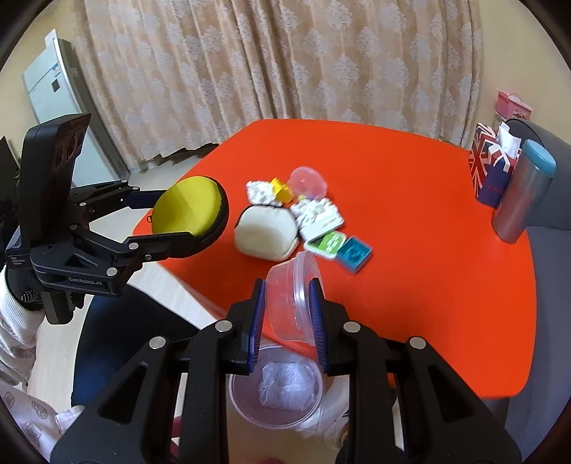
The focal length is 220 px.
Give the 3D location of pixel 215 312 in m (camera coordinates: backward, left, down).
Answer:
(-0.269, 0.093, 0.109)

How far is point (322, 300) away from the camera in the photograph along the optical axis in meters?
0.10

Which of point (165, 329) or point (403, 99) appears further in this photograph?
point (403, 99)

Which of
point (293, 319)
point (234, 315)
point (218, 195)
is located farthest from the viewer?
point (218, 195)

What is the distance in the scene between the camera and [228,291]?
10.36 inches

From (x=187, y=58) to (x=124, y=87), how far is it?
0.65 metres

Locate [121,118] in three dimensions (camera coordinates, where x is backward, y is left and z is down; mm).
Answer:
(-1248, 1354, -931)

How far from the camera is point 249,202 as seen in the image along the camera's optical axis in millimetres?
369

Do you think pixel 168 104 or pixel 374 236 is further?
pixel 168 104

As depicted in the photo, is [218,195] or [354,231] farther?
[354,231]

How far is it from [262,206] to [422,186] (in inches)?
10.80

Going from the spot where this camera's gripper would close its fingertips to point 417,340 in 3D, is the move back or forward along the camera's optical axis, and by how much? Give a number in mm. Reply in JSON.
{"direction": "back", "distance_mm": 66}

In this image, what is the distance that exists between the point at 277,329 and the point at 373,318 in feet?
0.45

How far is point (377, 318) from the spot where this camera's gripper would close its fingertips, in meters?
0.14

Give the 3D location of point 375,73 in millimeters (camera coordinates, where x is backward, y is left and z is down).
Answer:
(-852, -469, -820)

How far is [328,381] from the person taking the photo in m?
0.53

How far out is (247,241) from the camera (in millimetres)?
279

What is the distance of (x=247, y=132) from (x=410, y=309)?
1.934 ft

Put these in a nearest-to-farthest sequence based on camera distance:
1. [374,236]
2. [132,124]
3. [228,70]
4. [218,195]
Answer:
[218,195] < [374,236] < [228,70] < [132,124]

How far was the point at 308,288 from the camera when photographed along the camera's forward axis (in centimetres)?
11.5

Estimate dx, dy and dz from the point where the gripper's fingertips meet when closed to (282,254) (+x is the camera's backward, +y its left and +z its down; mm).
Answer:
(-140, 4, -8)

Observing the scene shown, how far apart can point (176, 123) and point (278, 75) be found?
0.82 m

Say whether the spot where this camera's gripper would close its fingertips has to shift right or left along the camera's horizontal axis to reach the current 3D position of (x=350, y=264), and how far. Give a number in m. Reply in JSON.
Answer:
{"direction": "right", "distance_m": 0.071}

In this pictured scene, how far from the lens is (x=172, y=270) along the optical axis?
302 millimetres

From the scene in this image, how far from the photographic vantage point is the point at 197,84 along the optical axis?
40.36 inches

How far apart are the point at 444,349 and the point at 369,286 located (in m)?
0.12

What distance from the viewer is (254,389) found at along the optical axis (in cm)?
47.1
